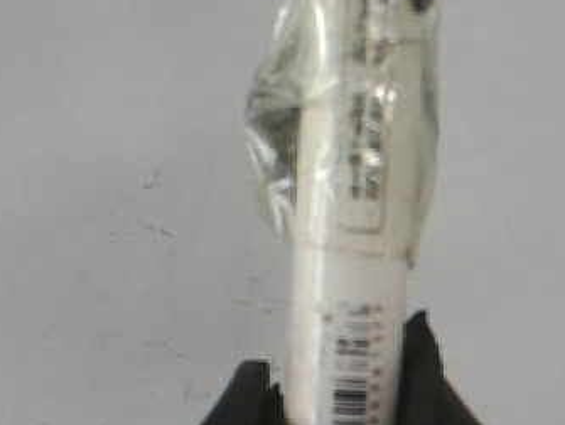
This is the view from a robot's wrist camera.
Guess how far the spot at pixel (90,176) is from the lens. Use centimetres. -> 24.0 cm
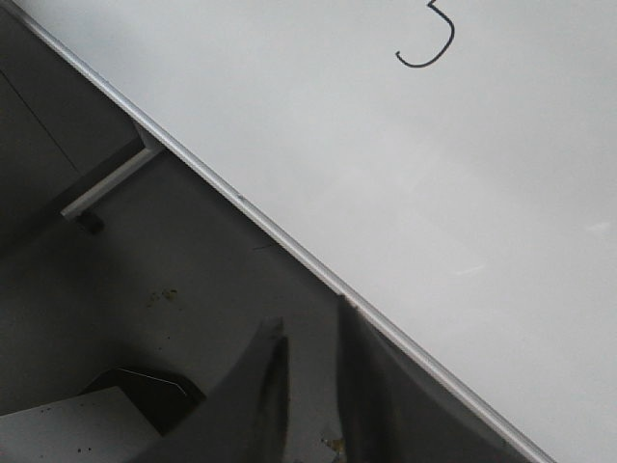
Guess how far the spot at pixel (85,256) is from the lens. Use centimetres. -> 127.2 cm
